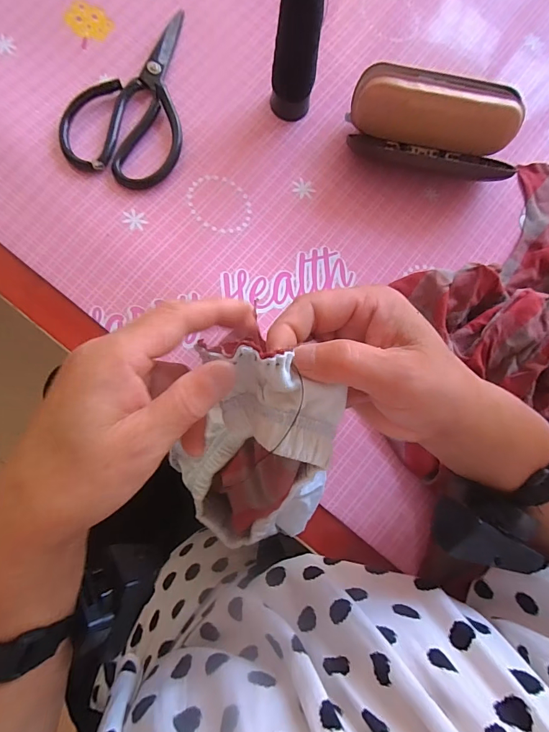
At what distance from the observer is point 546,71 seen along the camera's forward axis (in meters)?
0.408

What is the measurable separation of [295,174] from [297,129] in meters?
0.047

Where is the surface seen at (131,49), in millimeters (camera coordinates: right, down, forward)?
(-142, -315, 383)

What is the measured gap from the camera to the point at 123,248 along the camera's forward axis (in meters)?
0.350

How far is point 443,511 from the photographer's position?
258mm

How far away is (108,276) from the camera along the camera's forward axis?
1.135 feet

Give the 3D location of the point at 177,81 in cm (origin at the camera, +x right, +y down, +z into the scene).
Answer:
(-9.7, -28.2, 38.2)

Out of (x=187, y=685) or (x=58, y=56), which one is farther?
(x=58, y=56)

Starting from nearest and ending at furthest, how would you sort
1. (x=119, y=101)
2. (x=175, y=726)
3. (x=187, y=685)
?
(x=175, y=726) → (x=187, y=685) → (x=119, y=101)

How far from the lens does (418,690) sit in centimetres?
18.4

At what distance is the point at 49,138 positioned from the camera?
1.183 feet

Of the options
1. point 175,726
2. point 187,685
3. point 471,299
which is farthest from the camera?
point 471,299

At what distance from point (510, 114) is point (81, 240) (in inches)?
15.99

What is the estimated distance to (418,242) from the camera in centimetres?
37.8

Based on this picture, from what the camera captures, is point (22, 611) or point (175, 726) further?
point (175, 726)

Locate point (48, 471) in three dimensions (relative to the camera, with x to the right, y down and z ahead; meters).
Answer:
(-0.095, 0.044, 0.161)

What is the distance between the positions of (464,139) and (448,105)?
38 millimetres

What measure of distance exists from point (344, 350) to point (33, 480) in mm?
144

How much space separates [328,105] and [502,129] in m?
0.165

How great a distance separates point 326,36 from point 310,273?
0.253 meters

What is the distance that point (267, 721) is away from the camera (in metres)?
0.196

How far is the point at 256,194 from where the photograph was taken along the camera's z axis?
370 mm

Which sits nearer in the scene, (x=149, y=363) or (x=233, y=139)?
(x=149, y=363)
